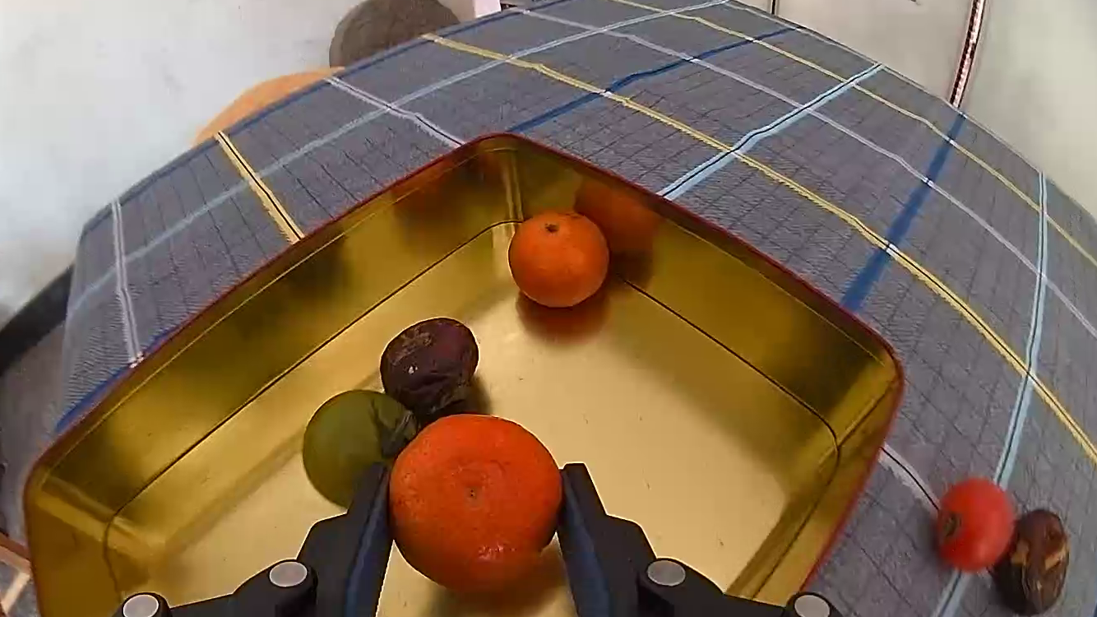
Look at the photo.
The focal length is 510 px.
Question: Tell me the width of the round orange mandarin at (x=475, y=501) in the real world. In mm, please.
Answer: 39 millimetres

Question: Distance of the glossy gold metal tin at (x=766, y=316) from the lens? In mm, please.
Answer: 142 millimetres

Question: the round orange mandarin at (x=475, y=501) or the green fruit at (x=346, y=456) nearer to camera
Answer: the round orange mandarin

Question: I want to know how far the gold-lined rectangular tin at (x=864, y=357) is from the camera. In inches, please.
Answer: 4.4 inches

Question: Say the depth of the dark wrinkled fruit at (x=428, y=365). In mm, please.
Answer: 155 millimetres

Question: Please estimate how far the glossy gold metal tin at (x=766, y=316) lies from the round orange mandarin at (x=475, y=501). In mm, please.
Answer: 109 millimetres

